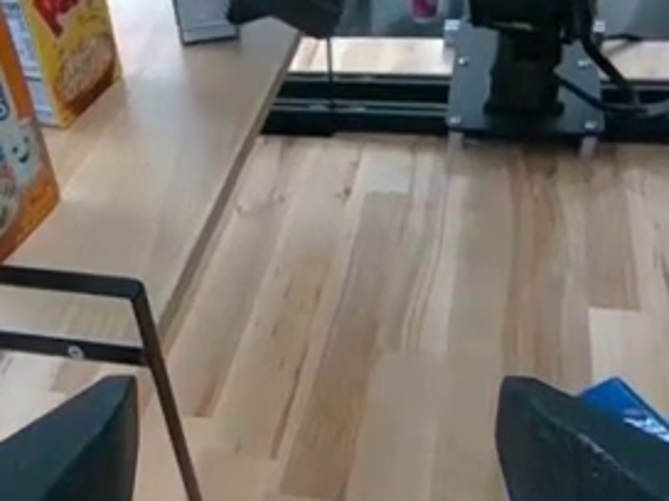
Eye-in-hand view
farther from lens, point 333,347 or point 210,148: Point 333,347.
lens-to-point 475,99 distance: 715 mm.
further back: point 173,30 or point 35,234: Point 173,30.
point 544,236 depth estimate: 606 mm.
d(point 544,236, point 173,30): 311 mm.
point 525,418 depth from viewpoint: 99 mm.
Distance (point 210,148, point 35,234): 110 mm.
